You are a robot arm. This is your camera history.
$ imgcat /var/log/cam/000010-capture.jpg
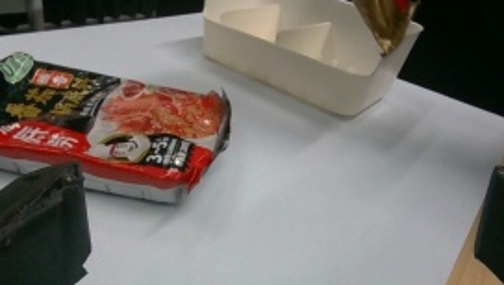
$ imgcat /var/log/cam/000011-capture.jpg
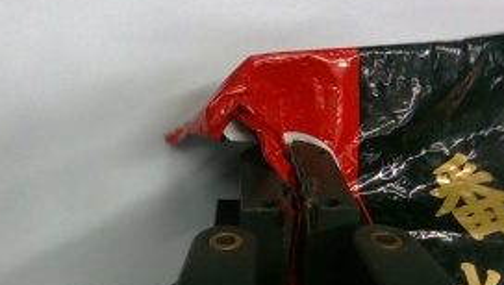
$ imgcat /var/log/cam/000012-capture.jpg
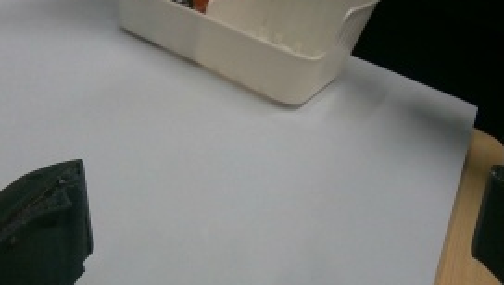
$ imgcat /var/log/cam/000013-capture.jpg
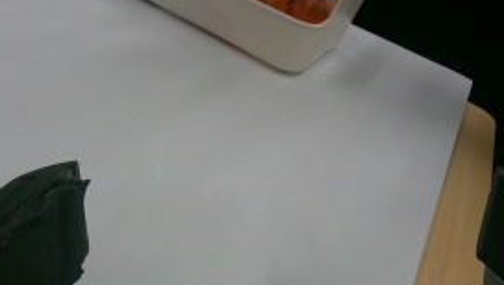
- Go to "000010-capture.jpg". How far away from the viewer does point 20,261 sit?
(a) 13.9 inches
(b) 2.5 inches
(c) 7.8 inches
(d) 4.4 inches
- b
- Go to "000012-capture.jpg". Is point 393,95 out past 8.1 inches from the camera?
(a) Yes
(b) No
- a
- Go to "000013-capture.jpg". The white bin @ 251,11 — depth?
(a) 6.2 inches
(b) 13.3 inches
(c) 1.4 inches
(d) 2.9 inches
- b
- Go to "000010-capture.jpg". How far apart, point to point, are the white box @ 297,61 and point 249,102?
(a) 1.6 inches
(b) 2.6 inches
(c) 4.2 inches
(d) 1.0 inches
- b
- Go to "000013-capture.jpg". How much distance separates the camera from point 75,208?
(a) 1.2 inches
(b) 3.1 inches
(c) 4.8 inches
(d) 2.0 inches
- b
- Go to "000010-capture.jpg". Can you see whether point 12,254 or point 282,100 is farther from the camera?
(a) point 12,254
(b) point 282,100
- b
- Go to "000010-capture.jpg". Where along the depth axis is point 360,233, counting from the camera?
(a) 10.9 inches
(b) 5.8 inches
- a
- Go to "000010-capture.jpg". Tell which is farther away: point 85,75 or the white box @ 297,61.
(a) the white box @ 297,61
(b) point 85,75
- a
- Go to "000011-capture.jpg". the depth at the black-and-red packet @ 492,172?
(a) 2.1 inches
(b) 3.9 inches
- b
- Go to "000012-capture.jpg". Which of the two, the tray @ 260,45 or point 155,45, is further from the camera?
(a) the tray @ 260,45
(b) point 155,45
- b
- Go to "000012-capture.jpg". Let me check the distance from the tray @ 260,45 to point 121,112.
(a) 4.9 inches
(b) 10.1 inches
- a
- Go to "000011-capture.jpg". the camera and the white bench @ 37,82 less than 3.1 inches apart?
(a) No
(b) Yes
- a
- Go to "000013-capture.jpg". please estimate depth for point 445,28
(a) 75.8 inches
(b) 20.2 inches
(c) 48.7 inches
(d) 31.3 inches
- b
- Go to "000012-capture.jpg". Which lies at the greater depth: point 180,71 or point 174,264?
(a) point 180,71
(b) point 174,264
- a
